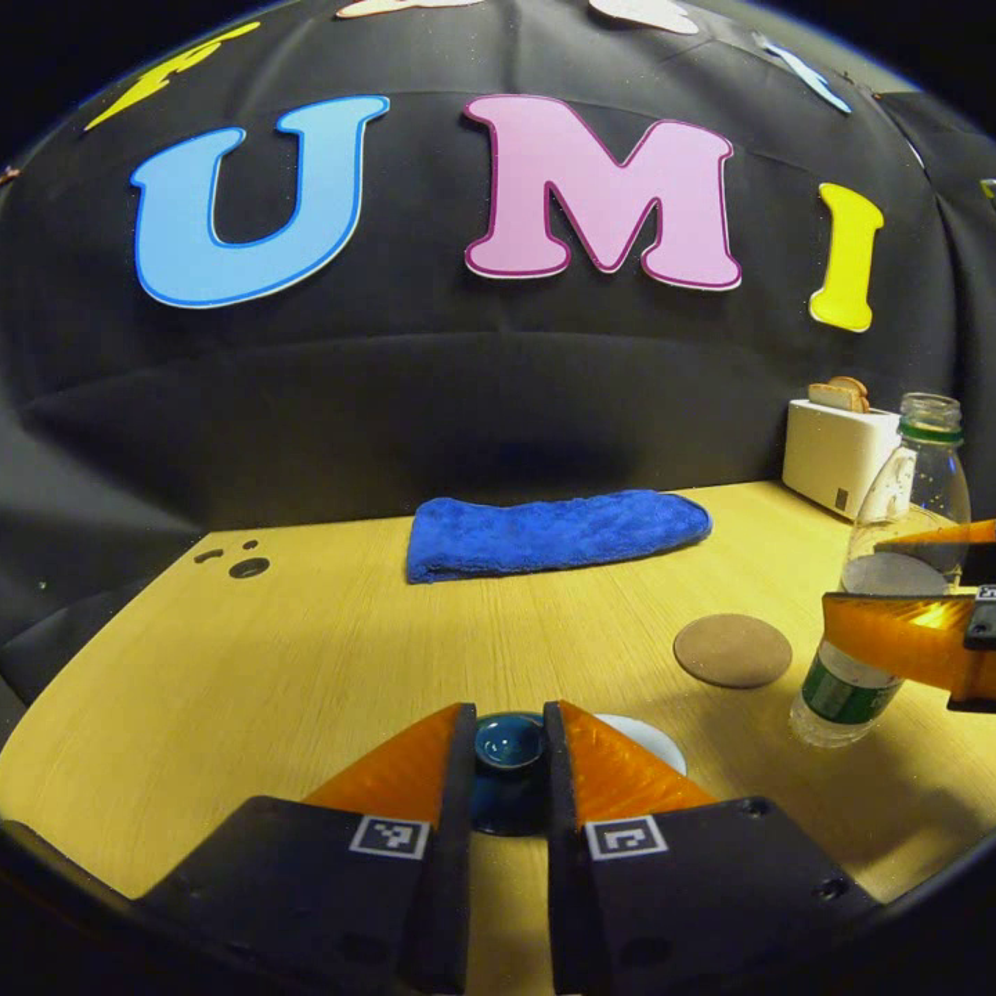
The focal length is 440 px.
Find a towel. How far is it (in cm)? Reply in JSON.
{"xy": [556, 534], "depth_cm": 49.5}
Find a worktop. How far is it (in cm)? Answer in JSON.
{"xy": [280, 664], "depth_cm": 31.1}
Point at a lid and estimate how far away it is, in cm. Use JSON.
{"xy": [506, 749], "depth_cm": 11.5}
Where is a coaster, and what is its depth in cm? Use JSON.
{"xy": [732, 649], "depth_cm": 28.6}
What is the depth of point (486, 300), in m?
0.43
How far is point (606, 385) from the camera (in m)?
0.50
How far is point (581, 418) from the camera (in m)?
0.53
